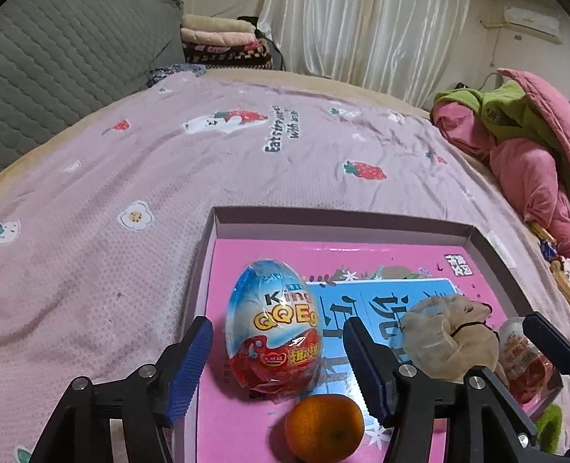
<question>Can you tell how far the pink strawberry-print sheet at column 122, row 160 is from the camera? No need to be exact.</question>
<answer>~29 cm</answer>
<question>For this photo, is the orange at column 324, row 429 or the beige gauze pouch at column 446, row 338 closer to the camera?</question>
<answer>The orange</answer>
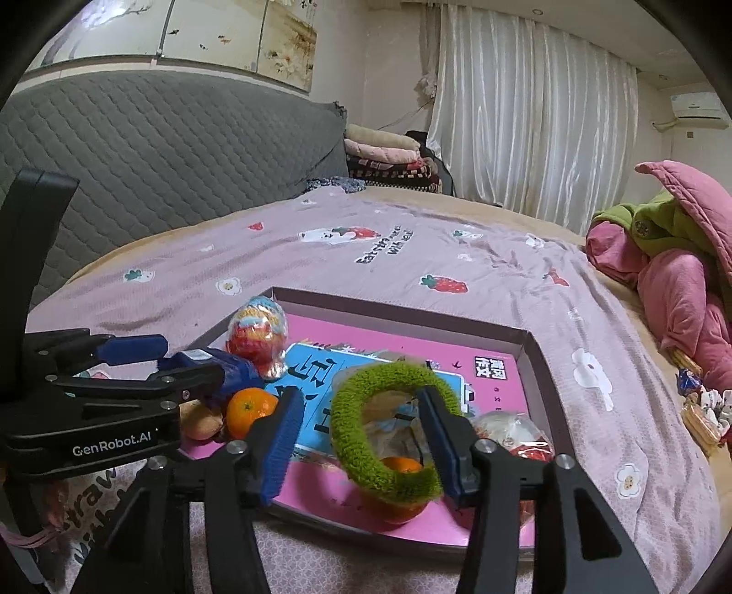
<question>Can you tell how far the point at column 475, row 473 is from the camera? No need to be exact.</question>
<answer>~7 cm</answer>
<question>For this photo, is the point at column 173, row 424 or the grey quilted headboard at column 160, row 151 closer to the camera?</question>
<answer>The point at column 173, row 424</answer>
